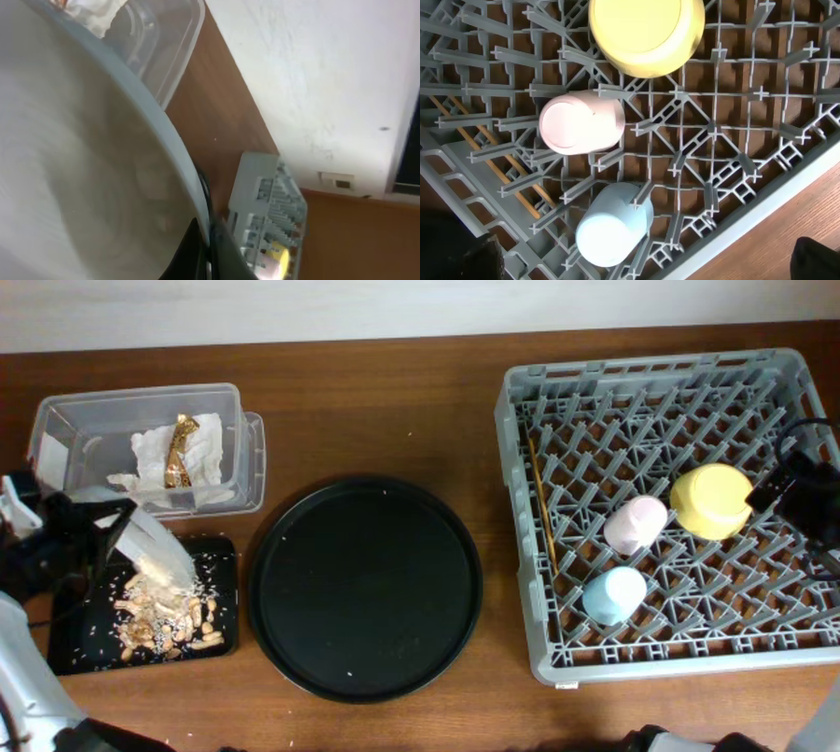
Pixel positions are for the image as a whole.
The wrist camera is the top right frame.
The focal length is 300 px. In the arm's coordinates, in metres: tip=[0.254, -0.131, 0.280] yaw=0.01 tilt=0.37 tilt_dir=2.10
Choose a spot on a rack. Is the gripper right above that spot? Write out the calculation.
Rack: pixel (770, 132)
Spot straight below the gripper: (689, 144)
Offset right in the image ≈ 0.093 m
Offset up in the image ≈ 0.016 m
Image right, in the arm's axes = (cos(yaw), sin(yaw)) = (cos(0.01), sin(0.01)) = (1.000, 0.010)
Image up, in the arm's axes = (-sin(yaw), cos(yaw)) = (-0.010, 1.000)
Move = offset right × image right + offset up × image up = 0.093 × (1.000, 0.010) + 0.016 × (-0.010, 1.000) = (0.093, 0.017) m
New position = tip + move = (0.254, -0.131) + (0.093, 0.017) = (0.347, -0.114) m
Length of the move = √(0.093² + 0.017²) = 0.095 m
Lined up (within 0.02 m)? 0.095 ≥ 0.02, so no
